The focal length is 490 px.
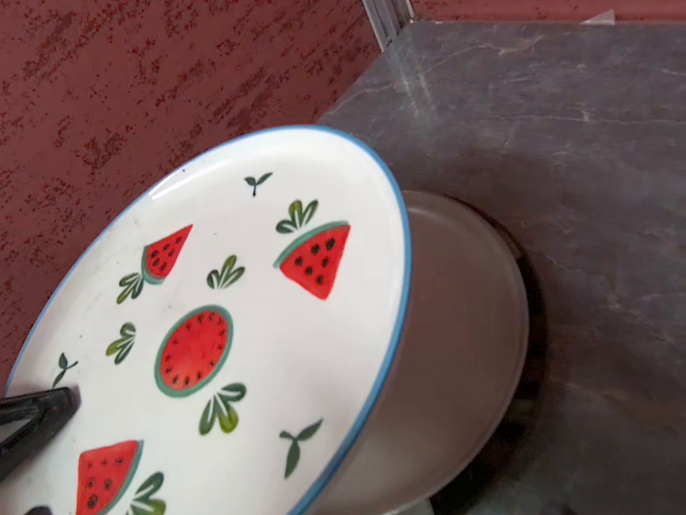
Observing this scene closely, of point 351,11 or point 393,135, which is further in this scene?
point 351,11

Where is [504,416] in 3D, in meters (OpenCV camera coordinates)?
(0.070, 0.066, 0.226)

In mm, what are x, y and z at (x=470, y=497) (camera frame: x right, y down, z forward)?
(52, 95, 213)

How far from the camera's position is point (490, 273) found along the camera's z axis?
27.0cm

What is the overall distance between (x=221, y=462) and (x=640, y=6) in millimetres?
446

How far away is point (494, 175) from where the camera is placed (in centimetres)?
35.8

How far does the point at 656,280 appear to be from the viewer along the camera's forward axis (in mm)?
267

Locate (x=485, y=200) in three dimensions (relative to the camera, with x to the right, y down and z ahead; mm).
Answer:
(94, -36, 346)

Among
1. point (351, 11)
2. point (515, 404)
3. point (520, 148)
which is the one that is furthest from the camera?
point (351, 11)

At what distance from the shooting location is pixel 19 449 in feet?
0.61

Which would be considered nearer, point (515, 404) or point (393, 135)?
point (515, 404)

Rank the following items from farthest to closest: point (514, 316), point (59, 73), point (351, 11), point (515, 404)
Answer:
point (351, 11) → point (59, 73) → point (514, 316) → point (515, 404)

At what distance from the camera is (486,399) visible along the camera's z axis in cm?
23.3

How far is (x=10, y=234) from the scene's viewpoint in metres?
0.40

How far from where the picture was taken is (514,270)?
26.2 cm

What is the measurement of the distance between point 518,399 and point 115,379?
0.18 meters

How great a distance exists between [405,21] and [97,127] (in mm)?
361

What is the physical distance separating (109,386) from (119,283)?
0.06 m

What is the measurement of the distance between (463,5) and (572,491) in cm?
45.2

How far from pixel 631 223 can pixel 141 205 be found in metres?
0.28

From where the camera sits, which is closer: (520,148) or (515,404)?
(515,404)

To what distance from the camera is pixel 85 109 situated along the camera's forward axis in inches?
16.13

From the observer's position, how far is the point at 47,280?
432 millimetres
